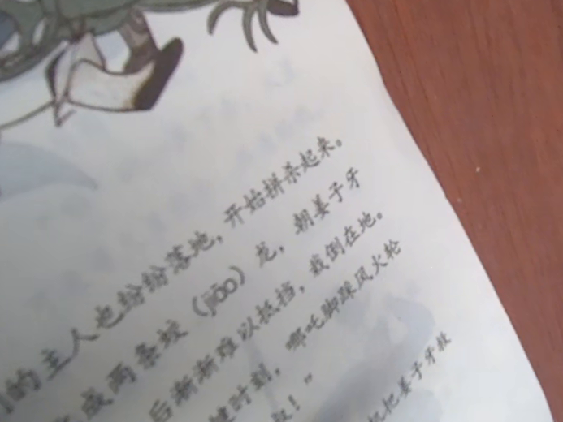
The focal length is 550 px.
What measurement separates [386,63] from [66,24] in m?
0.066

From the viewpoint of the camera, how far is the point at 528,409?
15.1 centimetres

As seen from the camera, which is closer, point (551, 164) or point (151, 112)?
point (151, 112)

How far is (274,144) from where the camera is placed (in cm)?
11.3

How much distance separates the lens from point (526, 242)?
0.499 feet

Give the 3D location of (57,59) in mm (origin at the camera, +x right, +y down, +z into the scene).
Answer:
(-34, -23, 97)

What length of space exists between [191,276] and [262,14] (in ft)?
0.163

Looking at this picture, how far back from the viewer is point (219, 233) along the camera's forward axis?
109mm

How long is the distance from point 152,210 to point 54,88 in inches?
0.92

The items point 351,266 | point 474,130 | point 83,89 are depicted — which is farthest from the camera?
point 474,130

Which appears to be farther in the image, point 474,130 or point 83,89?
point 474,130

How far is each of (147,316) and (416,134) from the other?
0.071 metres

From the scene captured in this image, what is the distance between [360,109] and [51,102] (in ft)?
0.194

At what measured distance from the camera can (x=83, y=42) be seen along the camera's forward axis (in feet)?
0.324

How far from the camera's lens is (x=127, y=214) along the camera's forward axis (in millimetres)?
102

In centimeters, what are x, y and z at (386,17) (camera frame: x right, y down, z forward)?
(2.6, -4.4, 12.8)

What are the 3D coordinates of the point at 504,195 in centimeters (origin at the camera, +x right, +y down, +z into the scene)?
(6.5, -0.4, 14.8)

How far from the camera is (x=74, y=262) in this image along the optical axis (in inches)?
3.87

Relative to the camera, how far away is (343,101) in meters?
0.121

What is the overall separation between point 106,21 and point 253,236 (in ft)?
0.141

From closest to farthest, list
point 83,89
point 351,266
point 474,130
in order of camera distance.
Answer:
1. point 83,89
2. point 351,266
3. point 474,130

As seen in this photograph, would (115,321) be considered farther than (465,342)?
No

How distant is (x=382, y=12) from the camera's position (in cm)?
12.7
